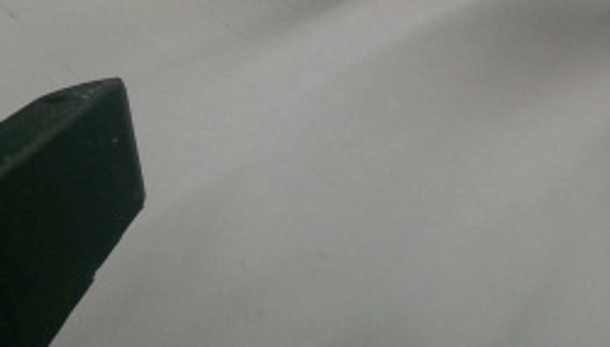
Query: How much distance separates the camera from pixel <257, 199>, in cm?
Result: About 16.8 centimetres.
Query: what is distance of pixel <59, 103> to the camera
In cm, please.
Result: About 8.0 centimetres.
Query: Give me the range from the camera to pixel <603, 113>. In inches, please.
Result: About 7.5 inches.
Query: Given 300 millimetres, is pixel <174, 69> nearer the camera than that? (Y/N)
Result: Y.
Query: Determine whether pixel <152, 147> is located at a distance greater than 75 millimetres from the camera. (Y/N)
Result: Y.
